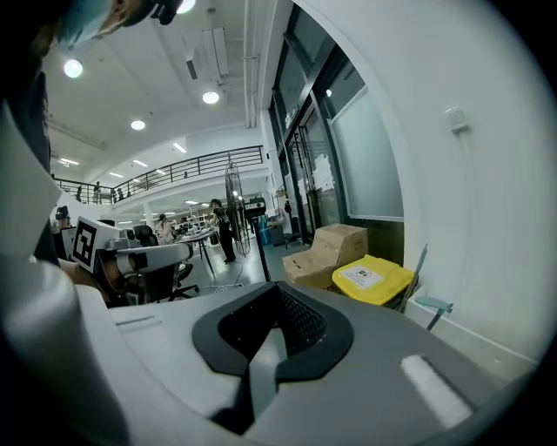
Ranking pixel column 305, row 150 and pixel column 164, row 145 by depth, the farther comes out as pixel column 164, row 145.
For pixel column 265, row 161 versus pixel column 291, row 195, the deeper object is pixel column 265, row 161.
The distance between the lens and pixel column 319, row 133 is 1.68 metres.
Pixel column 279, row 96 is at a depth of 2.83 metres.
